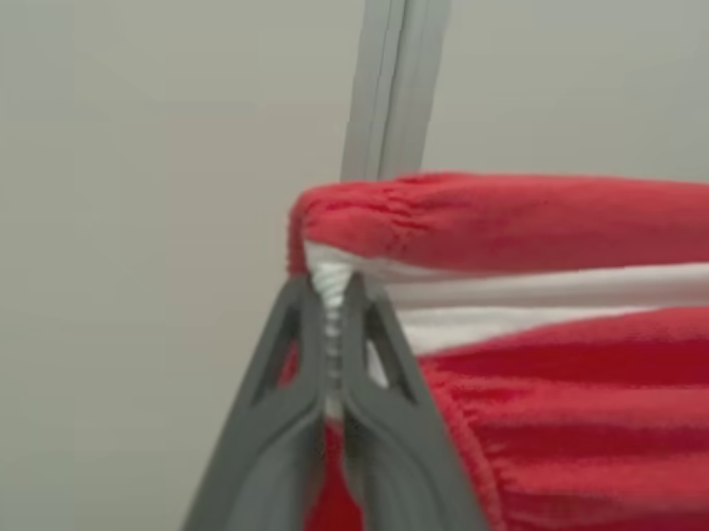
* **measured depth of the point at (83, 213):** 45.7 centimetres.
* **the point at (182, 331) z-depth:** 49.9 centimetres.
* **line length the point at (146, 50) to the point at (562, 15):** 31.3 centimetres.
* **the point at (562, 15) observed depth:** 53.7 centimetres.
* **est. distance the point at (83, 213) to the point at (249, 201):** 11.0 centimetres.
